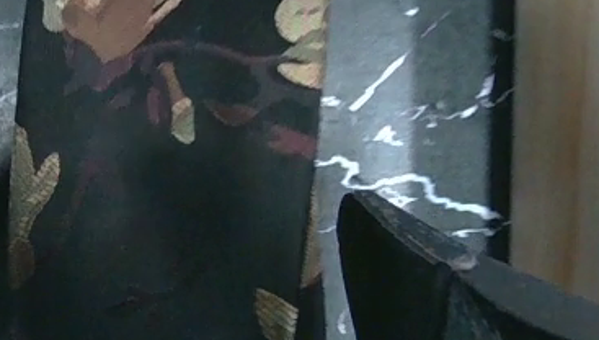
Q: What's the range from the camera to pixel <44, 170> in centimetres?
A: approx. 11.0 centimetres
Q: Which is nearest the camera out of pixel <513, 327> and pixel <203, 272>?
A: pixel <513, 327>
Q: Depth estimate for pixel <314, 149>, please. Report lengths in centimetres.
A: approx. 11.5 centimetres
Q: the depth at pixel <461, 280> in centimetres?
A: approx. 9.8 centimetres
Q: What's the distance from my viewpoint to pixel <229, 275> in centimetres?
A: approx. 11.4 centimetres
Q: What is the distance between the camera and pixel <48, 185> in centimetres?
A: approx. 11.0 centimetres
